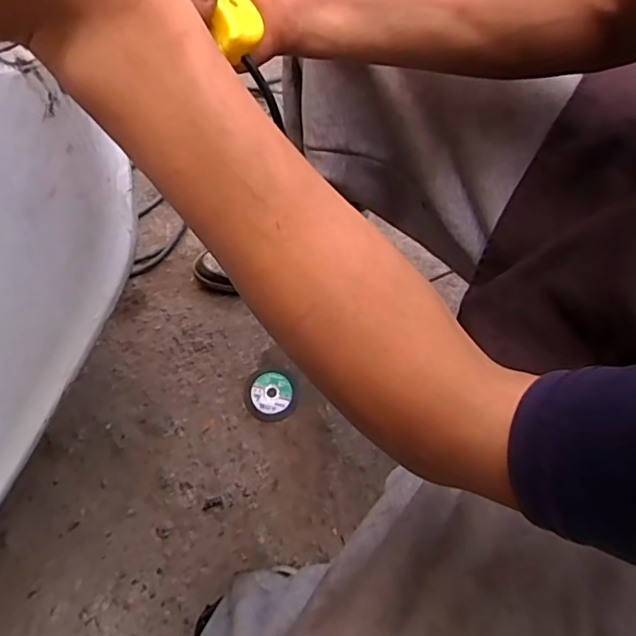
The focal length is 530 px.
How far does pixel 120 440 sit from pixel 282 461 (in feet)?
0.894

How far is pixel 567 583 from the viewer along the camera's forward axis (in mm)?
320

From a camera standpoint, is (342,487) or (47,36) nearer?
(47,36)

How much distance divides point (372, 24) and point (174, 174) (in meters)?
0.224

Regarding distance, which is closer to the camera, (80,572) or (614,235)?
(614,235)

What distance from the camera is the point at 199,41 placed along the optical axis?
0.189m

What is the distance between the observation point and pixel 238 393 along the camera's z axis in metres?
0.894

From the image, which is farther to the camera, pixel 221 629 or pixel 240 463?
pixel 240 463

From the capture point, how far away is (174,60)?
18.6cm

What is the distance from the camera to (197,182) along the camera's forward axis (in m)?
0.198

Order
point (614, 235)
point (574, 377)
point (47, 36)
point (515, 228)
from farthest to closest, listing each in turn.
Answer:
point (515, 228)
point (614, 235)
point (574, 377)
point (47, 36)

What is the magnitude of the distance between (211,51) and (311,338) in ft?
0.371

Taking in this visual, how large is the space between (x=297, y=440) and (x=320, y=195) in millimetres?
701

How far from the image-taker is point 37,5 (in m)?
0.170

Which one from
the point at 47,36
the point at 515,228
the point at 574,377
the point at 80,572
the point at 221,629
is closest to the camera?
the point at 47,36

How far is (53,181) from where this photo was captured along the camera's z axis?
41.4 cm

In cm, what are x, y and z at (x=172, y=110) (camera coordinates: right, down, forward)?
(-5.2, -7.4, 18.9)

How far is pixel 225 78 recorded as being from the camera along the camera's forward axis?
19.4cm

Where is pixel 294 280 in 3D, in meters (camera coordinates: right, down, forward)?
(-0.009, -0.015, 0.209)

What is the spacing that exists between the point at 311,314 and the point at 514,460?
0.322 feet

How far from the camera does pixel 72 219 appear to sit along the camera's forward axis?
45.2 centimetres

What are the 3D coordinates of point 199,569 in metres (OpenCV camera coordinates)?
(-0.178, 0.378, 0.800)

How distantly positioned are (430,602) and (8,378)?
0.376 metres
